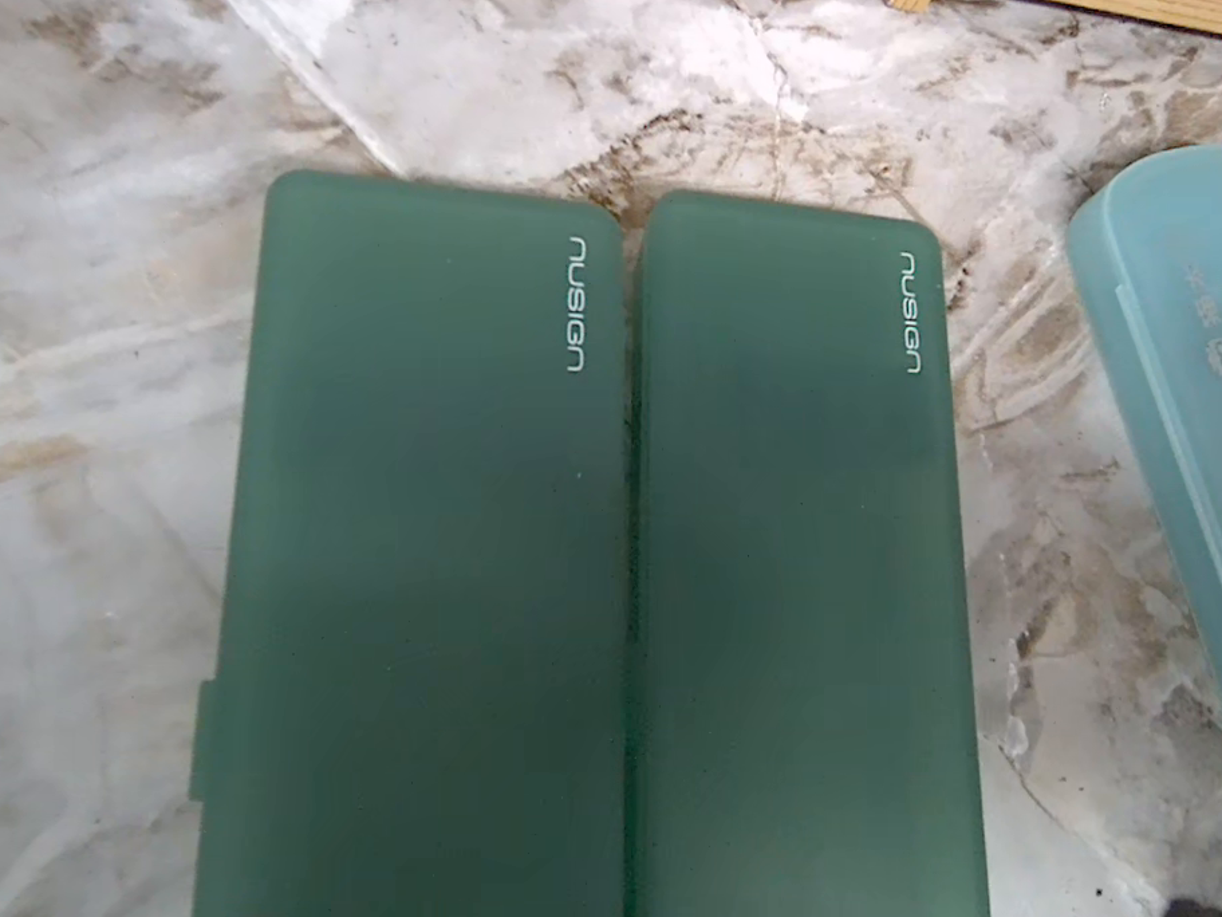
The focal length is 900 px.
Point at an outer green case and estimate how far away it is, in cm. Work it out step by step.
Pixel: (412, 705)
Edges: (204, 697), (624, 699)
Apparent span = sqrt((624 - 204)^2 + (699 - 697)^2) = 420 px
True span ≈ 6.8 cm
Depth = focal length * true span / apparent span = 900 * 6.8 / 420 = 14.6 cm
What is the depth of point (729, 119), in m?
0.23
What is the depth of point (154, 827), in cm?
16.2
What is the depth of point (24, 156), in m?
0.18
